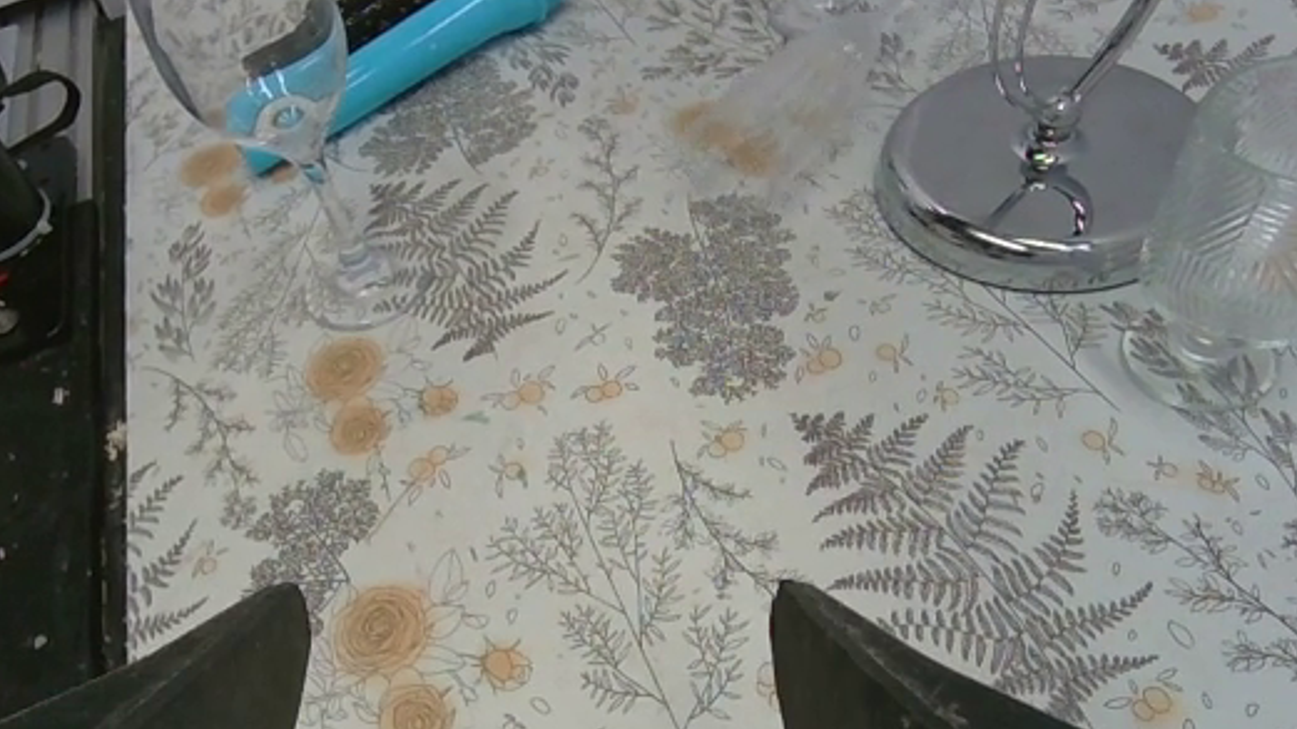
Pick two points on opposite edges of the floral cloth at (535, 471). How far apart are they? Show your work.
Real size ≈ 42.9 cm
Edges: (133, 555), (1113, 351)
Size in the image = √((1113 - 133)² + (555 - 351)²) = 1001 px
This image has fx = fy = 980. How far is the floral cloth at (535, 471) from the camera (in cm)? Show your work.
Distance = focal length · real size / size in the image = 980 · 42.9 / 1001 = 42.0 cm
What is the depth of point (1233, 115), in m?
0.314
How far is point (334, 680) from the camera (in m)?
0.383
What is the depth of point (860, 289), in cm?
44.3
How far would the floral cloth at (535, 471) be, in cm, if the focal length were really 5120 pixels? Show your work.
Distance = focal length · real size / size in the image = 5120 · 42.9 / 1001 = 219.4 cm
